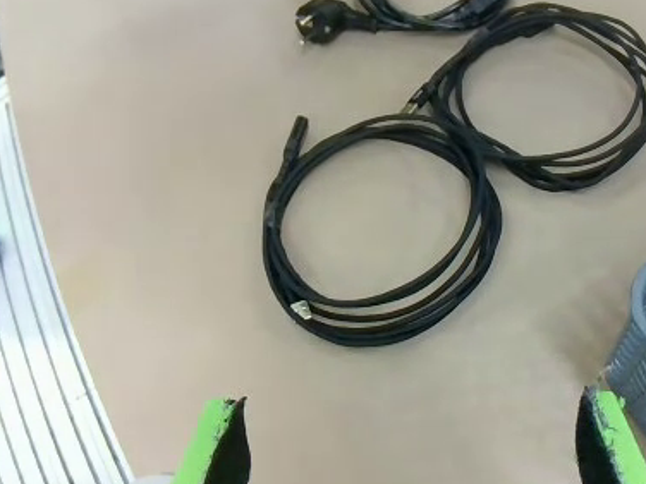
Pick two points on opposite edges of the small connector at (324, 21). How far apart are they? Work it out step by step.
Actual size ≈ 6.7 cm
Endpoints: (296, 21), (375, 21)
Size in pixels = 375 - 296 = 79 px
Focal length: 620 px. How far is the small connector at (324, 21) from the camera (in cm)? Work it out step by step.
Depth = focal length · actual size / size in pixels = 620 · 6.7 / 79 = 52.6 cm
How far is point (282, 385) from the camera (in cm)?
39.4
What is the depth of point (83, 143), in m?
0.500
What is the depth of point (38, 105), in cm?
52.8
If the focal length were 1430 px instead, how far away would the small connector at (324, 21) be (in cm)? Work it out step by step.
Depth = focal length · actual size / size in pixels = 1430 · 6.7 / 79 = 121.3 cm
